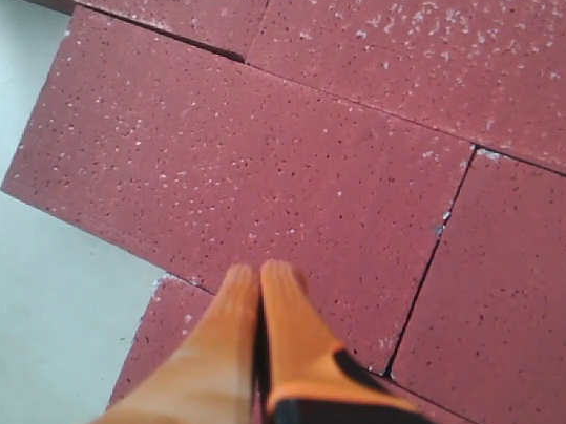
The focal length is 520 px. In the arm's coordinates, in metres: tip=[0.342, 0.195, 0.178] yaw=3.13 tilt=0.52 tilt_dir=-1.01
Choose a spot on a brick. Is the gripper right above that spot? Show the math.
Brick: at (501, 346)
Where the gripper would land: (343, 250)
Offset right in the picture ≈ 0.071 m
Offset up in the picture ≈ -0.040 m
Picture right, in the arm's axes = (cos(yaw), sin(yaw)) = (cos(3.13), sin(3.13)) = (-1.000, 0.012)
Picture up, in the arm's axes = (-sin(yaw), cos(yaw)) = (-0.012, -1.000)
Move = offset right * picture right + offset up * picture up = 0.071 * (-1.000, 0.012) + (-0.040) * (-0.012, -1.000) = (-0.071, 0.041) m
Goal = tip + move = (0.342, 0.195) + (-0.071, 0.041) = (0.271, 0.236) m
Distance to move = sqrt((-0.071)^2 + 0.041^2) = 0.082 m
Lined up (within 0.02 m)? 0.082 >= 0.02, so no
